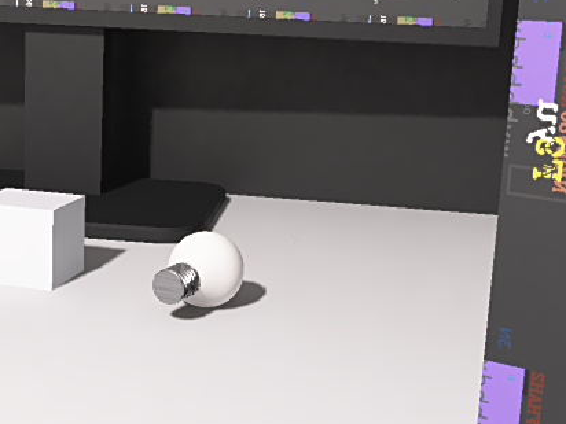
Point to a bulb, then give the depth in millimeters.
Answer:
(201,272), 479 millimeters

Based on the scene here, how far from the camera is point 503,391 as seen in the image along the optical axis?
0.799ft

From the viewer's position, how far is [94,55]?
69.4cm

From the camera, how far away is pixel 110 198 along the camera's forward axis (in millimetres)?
705

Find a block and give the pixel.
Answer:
(26, 238)

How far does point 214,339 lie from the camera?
456 millimetres

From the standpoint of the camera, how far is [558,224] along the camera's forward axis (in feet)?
0.758

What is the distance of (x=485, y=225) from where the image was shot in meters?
0.735

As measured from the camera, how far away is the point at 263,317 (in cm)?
49.2
